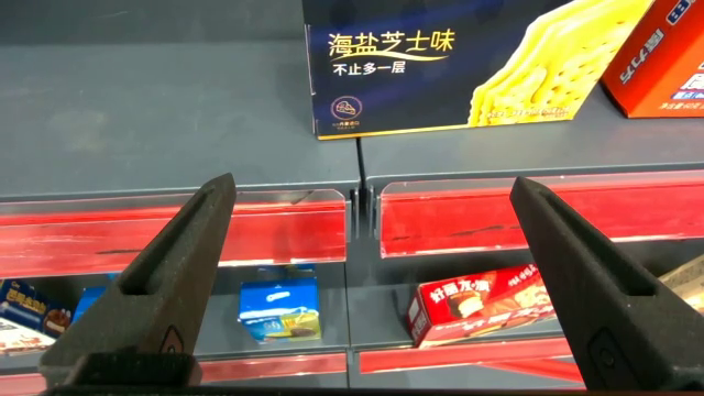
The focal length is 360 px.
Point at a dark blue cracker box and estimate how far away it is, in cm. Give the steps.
Pixel: (279, 317)
Opposite edges: (239, 314), (318, 308)
Apparent size = √((318 - 239)² + (314 - 308)²) = 79 px
True size ≈ 9.5 cm
Distance = focal length · true size / apparent size = 360 · 9.5 / 79 = 43.3 cm
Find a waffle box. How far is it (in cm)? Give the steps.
Pixel: (431, 65)
Opposite edges: (309, 69), (604, 69)
Apparent size = 604 - 309 = 295 px
True size ≈ 15.5 cm
Distance = focal length · true size / apparent size = 360 · 15.5 / 295 = 18.9 cm
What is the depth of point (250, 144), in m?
0.210
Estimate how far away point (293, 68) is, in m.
0.252
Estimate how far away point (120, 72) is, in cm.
25.0
